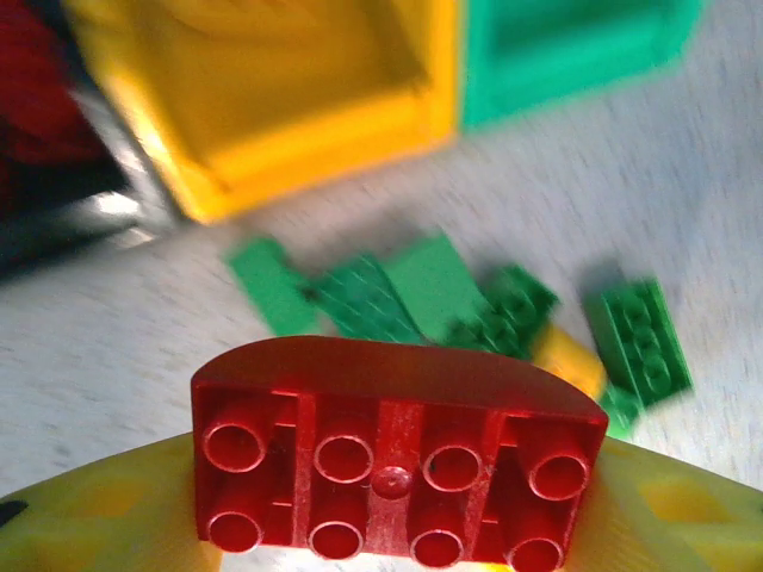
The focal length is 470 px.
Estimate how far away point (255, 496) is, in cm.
7.4
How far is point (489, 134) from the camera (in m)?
0.24
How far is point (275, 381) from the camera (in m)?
0.07
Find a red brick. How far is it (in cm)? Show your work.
Position in the image: (394, 458)
Edge pixels: (194, 438), (592, 468)
Apparent span = √((592 − 194)² + (468 − 438)²) = 399 px
True span ≈ 6.2 cm
Distance from the camera = focal length × true span / apparent span = 470 × 6.2 / 399 = 7.3 cm
